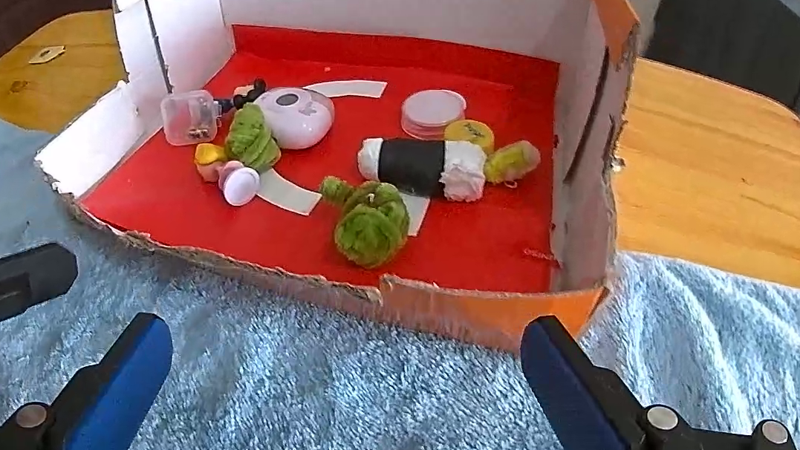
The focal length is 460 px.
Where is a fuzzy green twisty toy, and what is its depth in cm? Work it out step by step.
Location: (374, 226)
Edges: (359, 187), (382, 264)
Size in pixels = √((382 − 359)² + (264 − 187)²) = 80 px
Physical size ≈ 3.5 cm
Depth = focal length × physical size ÷ size in pixels = 460 × 3.5 ÷ 80 = 20.1 cm
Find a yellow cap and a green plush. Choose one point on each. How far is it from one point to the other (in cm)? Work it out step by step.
Yellow cap: at (472, 132), depth ≈ 25.4 cm
Green plush: at (249, 142), depth ≈ 24.0 cm
Gap across the image ≈ 12.4 cm
Depth gap = 25.4 − 24.0 = 1.4 cm
Distance = √(gap across the image² + depth gap²) = √(12.4² + 1.4²) = 12.5 cm
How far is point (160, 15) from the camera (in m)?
0.278
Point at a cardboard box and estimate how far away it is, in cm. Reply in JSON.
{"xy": [526, 28], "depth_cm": 27.3}
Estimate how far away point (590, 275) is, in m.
0.151
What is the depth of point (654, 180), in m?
0.245
